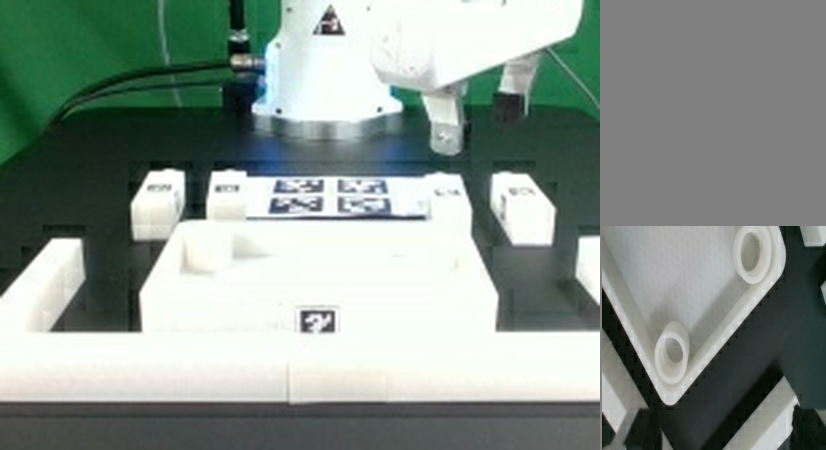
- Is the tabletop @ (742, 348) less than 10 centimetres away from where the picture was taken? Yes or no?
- no
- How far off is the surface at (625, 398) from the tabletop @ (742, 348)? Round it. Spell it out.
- fourteen centimetres
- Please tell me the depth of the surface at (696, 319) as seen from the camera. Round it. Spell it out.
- eighteen centimetres
